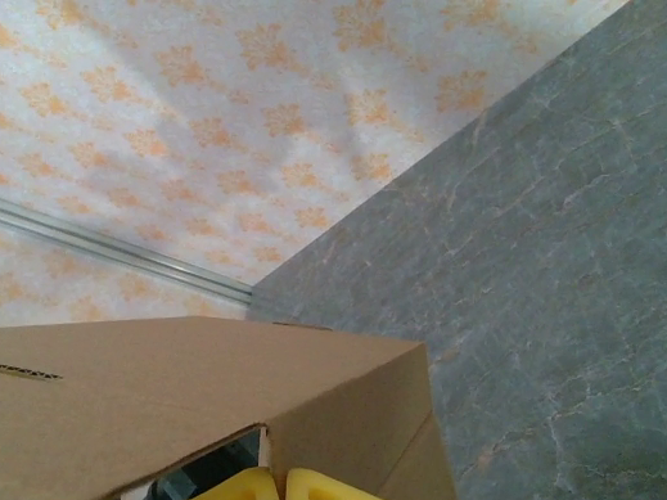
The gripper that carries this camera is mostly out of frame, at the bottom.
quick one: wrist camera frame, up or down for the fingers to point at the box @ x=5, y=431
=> Up
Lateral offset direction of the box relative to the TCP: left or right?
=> Left
